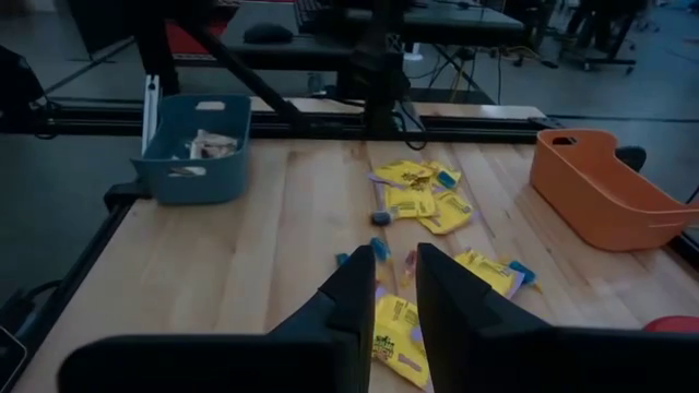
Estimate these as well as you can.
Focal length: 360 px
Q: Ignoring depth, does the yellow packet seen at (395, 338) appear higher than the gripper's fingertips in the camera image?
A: No
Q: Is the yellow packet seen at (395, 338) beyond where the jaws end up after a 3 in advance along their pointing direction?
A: Yes
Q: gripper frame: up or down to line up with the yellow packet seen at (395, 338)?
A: Down
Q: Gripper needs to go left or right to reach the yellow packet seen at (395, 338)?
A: Right
